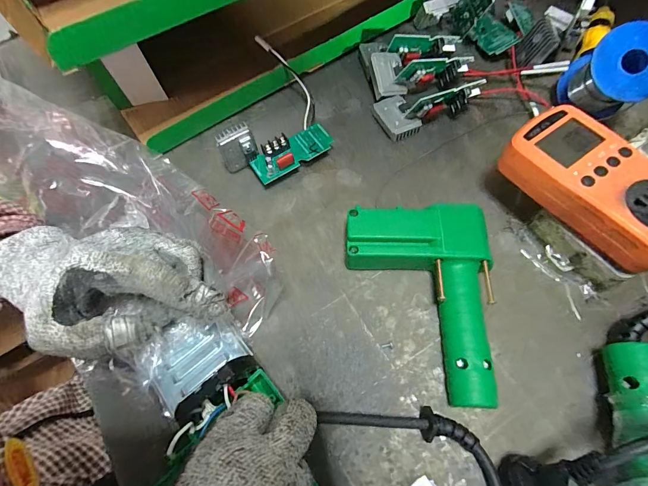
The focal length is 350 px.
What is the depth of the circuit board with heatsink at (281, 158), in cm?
31.8
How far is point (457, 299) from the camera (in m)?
0.247
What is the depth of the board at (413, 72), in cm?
35.8
